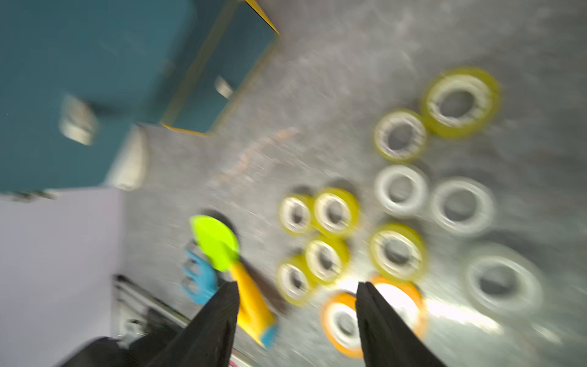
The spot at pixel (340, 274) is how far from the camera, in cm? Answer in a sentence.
The camera depth at the spot at pixel (340, 274) is 20.9 cm.
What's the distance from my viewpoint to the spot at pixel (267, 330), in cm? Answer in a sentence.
From where the picture was taken, the spot at pixel (267, 330) is about 24.5 cm away.
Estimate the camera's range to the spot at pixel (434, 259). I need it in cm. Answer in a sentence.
The range from the camera to the spot at pixel (434, 259) is 17.8 cm.
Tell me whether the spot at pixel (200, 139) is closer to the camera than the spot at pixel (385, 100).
No
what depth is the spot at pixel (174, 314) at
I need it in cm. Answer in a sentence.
The spot at pixel (174, 314) lies at roughly 39.5 cm from the camera.
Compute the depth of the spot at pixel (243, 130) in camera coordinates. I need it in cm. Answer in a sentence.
The spot at pixel (243, 130) sits 29.7 cm from the camera.
